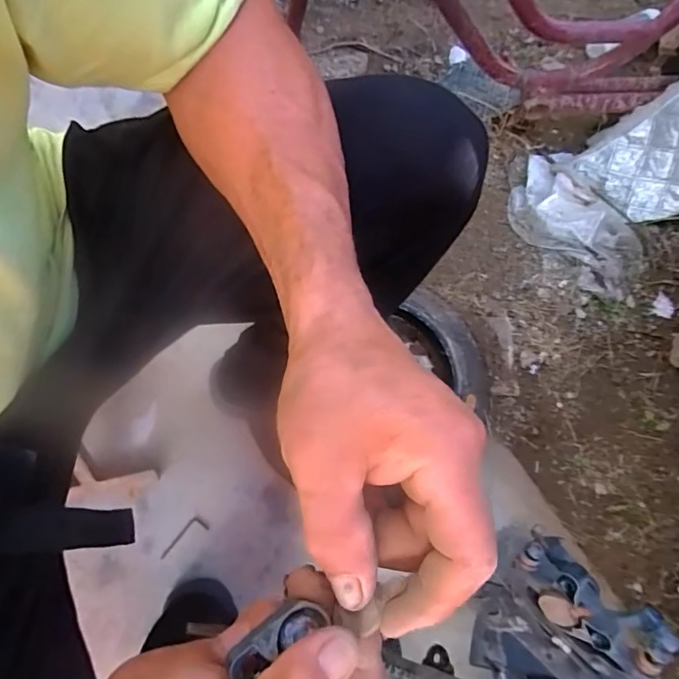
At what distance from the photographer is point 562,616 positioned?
29.8 centimetres

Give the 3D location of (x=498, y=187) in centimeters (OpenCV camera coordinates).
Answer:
(31.6, -30.3, 101.4)

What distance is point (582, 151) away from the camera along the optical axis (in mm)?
1001

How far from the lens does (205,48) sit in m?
0.29

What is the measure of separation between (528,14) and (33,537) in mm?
929

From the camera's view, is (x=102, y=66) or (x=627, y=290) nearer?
(x=102, y=66)

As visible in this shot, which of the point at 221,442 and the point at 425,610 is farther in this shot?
the point at 221,442

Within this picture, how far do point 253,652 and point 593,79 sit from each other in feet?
3.56

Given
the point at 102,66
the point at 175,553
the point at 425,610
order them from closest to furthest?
the point at 425,610 → the point at 102,66 → the point at 175,553

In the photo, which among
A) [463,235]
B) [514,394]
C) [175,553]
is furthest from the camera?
[463,235]

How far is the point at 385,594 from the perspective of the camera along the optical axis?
19.8 cm

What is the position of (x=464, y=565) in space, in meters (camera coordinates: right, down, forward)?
(0.044, 0.079, 0.179)

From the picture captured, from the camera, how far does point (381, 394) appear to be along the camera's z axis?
196mm

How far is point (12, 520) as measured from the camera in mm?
344

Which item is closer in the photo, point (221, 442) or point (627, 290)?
point (221, 442)

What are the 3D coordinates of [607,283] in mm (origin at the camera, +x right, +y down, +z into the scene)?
(489, -101, 930)

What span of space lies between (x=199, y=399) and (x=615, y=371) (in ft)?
2.34

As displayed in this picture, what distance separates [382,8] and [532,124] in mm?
471

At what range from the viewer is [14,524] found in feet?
1.13

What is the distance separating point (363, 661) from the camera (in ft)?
0.66

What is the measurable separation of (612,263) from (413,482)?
0.90 metres

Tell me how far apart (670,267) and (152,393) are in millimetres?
955

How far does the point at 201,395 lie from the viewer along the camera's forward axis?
81.6 centimetres
